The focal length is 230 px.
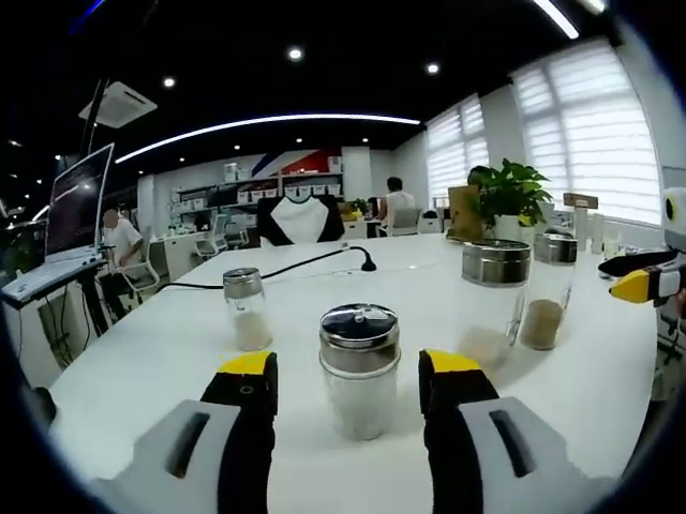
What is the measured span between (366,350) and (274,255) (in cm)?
77.8

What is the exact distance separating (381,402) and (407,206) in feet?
9.022

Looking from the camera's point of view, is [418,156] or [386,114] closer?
[386,114]

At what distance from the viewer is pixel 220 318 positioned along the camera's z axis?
0.296m

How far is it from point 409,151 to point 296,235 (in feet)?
14.571

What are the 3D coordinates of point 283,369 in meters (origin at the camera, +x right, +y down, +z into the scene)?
(-0.065, 0.113, 0.192)

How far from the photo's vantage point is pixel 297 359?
0.211 m

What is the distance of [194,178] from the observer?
4.353m

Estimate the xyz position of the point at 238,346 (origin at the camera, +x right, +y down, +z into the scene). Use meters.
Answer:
(-0.132, 0.109, 0.226)

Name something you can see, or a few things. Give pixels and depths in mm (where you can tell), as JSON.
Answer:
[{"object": "black cable", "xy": [311, 259]}, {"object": "short glass seasoning bottle", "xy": [358, 375]}, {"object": "white table", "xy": [162, 364]}, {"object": "potted plant", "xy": [509, 198], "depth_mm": 676}]

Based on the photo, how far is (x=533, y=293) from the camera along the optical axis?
1.005ft

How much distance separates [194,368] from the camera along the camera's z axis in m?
0.173

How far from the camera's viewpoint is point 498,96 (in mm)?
1869

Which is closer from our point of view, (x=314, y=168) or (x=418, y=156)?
(x=418, y=156)

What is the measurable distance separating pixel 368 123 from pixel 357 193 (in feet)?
5.446

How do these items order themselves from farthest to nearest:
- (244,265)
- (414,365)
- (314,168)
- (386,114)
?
(314,168)
(386,114)
(244,265)
(414,365)

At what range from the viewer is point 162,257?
94.65 inches

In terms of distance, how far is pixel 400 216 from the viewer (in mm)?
2677
